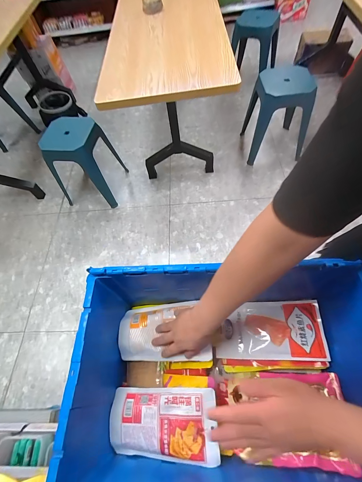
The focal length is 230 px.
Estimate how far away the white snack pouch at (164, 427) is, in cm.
51.8
